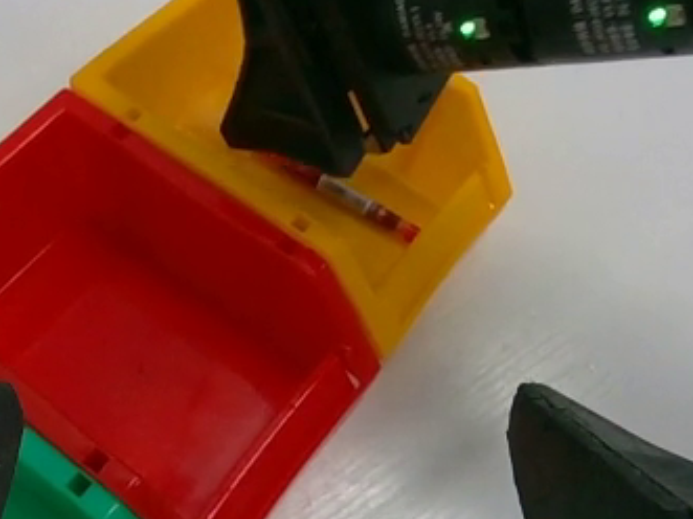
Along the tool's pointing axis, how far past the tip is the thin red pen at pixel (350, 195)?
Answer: 8.9 inches
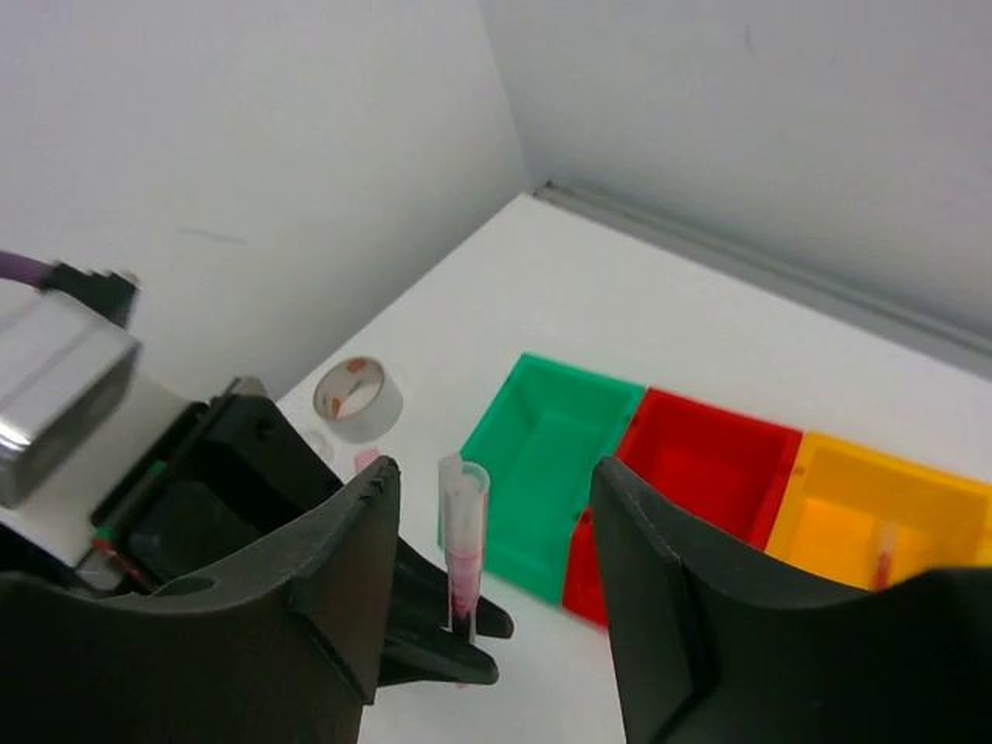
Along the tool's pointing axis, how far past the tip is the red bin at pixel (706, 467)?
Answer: 7.9 inches
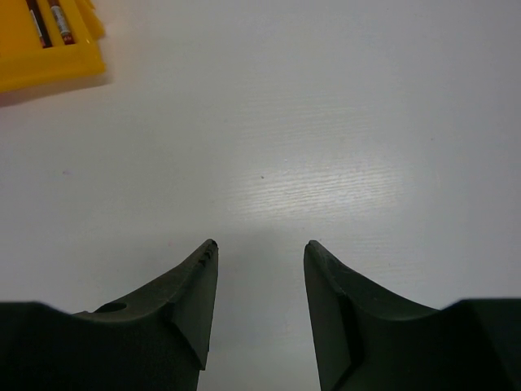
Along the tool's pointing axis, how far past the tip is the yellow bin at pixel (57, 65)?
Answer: 8.1 inches
